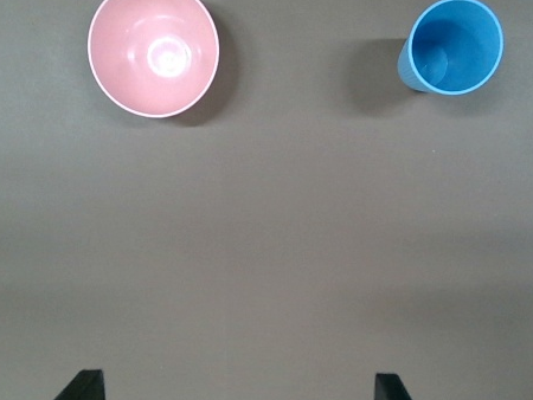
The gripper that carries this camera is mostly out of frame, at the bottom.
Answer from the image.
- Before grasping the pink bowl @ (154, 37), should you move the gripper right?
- Nope.
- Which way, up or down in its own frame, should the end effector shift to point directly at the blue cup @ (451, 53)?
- Up.
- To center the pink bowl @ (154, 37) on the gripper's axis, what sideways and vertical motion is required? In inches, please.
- Left 4.6 inches, up 8.5 inches.
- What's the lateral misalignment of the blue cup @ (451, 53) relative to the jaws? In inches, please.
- Right 8.0 inches.
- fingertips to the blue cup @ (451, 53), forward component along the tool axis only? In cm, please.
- Approx. 34.6 centimeters.
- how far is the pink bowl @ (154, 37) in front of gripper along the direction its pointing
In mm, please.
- Approx. 366 millimeters.
